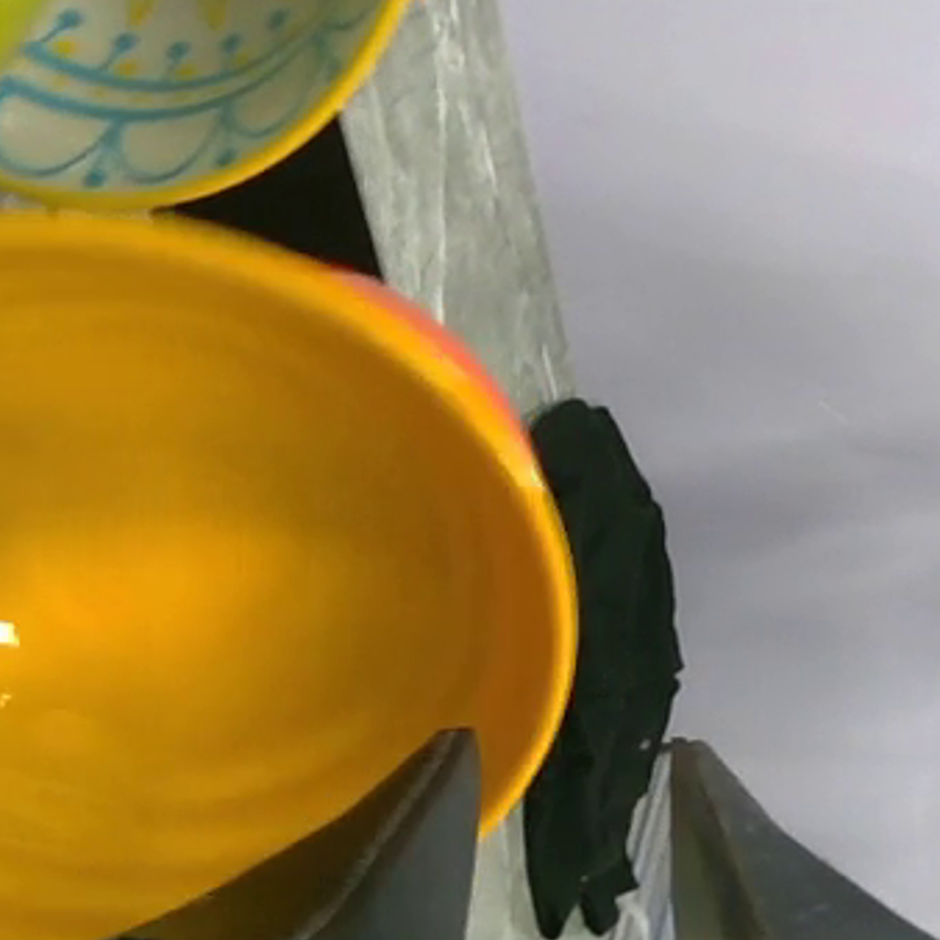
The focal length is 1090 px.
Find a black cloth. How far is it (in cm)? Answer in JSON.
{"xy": [593, 780], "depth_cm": 54.5}
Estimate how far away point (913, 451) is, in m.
0.623
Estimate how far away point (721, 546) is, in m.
0.682
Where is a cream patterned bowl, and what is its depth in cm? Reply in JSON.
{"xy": [171, 70], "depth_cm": 18.6}
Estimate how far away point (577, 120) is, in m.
0.565
